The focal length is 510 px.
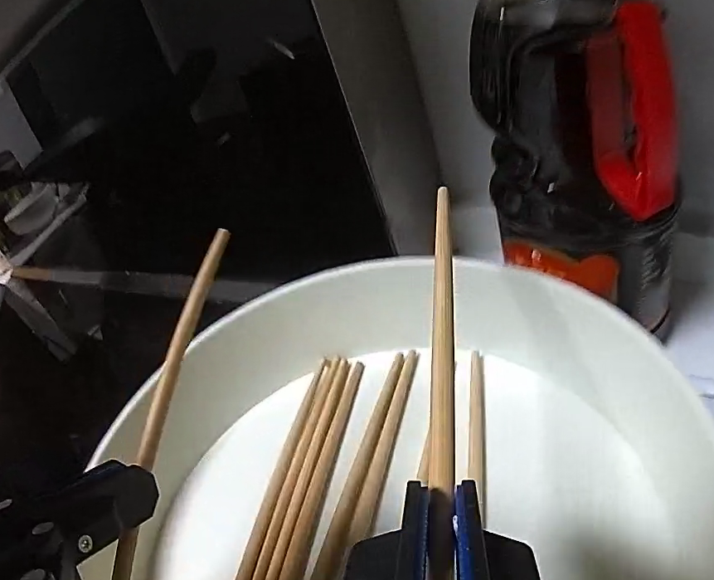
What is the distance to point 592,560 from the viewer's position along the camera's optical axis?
170 millimetres

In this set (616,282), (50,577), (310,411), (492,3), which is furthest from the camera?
(310,411)

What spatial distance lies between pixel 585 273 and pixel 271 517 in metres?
0.192

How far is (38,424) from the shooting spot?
25.5cm

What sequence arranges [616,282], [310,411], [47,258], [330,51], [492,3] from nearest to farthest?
[492,3] < [616,282] < [330,51] < [310,411] < [47,258]

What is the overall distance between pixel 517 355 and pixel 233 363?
0.156m

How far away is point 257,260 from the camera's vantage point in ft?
1.331

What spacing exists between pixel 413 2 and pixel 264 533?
317mm

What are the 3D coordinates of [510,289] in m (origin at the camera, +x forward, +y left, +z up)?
(0.234, -0.072, 0.001)

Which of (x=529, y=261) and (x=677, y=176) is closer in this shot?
(x=677, y=176)

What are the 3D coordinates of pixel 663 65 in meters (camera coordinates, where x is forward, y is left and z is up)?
(0.160, -0.112, 0.094)

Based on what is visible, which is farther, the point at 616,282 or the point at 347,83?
the point at 347,83

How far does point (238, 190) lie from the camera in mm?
361

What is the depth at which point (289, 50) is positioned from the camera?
0.845ft

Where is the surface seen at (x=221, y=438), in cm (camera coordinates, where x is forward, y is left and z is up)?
(28.7, 8.2, -8.4)

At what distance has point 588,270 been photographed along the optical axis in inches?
8.59

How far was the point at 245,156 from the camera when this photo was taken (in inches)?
13.06

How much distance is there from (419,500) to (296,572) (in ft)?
0.454

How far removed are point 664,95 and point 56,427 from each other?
1.171 feet

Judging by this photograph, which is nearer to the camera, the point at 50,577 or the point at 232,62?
the point at 50,577

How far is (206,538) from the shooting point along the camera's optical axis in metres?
0.239

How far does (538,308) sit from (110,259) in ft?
1.692

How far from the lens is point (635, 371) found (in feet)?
0.604
